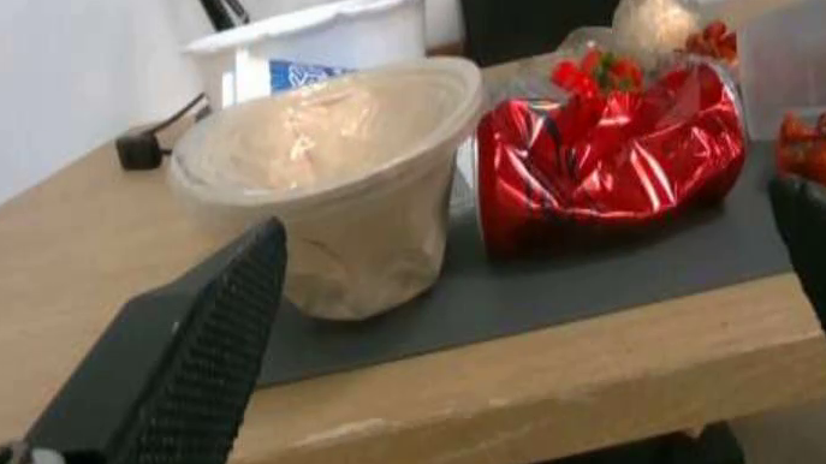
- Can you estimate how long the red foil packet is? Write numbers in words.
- twelve centimetres
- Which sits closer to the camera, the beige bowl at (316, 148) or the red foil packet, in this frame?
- the red foil packet
